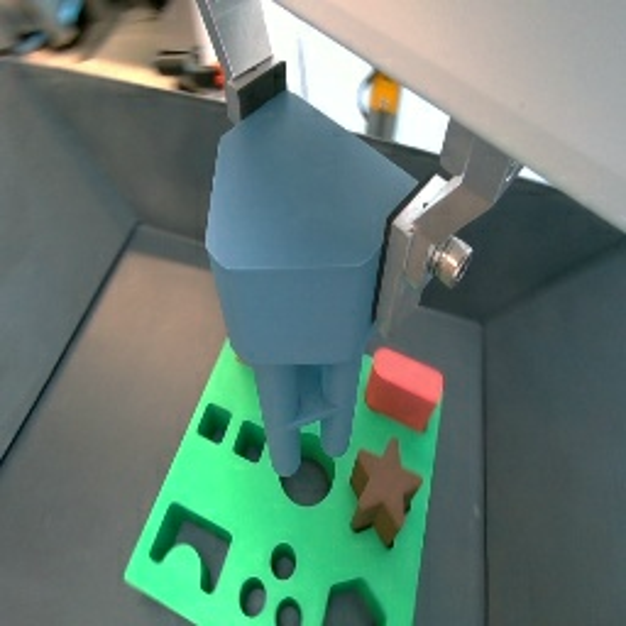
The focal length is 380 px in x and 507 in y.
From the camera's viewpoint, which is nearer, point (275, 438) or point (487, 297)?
point (275, 438)

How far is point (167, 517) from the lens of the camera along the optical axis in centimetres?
33.9

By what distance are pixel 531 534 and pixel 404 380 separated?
15.9 cm

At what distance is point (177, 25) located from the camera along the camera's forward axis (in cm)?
131.6

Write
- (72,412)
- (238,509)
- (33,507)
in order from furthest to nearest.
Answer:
(72,412) → (33,507) → (238,509)

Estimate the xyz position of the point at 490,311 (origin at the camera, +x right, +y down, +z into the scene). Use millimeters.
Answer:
(234, -1, 482)

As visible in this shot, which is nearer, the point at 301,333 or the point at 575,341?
the point at 301,333

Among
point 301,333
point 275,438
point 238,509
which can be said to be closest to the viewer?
point 301,333

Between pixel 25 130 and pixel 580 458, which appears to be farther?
pixel 25 130

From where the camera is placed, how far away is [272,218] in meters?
0.122

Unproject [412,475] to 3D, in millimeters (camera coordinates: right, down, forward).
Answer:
(85, 98, 305)

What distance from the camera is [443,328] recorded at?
49.0 cm

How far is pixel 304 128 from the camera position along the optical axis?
14.3cm

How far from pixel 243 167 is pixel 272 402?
8.3 centimetres

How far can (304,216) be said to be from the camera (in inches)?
4.81

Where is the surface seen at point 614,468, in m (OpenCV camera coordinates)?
(0.261, 0.099, 0.320)

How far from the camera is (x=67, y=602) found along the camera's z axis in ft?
1.131

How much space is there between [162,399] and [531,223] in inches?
17.18

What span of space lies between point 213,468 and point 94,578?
0.138 meters

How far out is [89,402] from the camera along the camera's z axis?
43.2 cm

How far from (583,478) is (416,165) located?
0.274 meters

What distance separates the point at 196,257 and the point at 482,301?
38.1cm

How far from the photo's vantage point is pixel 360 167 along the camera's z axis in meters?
0.133
